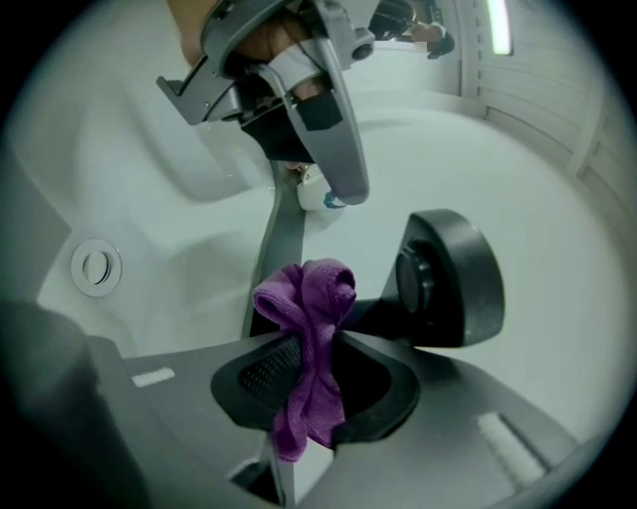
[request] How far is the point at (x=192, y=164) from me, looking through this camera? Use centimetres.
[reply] I'd estimate 16.4 centimetres.
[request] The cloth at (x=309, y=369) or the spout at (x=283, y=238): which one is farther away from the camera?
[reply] The spout is further away.
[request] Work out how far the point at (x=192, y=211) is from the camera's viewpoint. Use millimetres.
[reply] It's 165 millimetres away.
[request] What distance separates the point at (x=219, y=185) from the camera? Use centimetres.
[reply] Depth: 18.9 centimetres.
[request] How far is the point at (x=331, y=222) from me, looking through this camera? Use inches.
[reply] I'd say 11.8 inches.
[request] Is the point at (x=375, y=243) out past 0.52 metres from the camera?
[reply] no
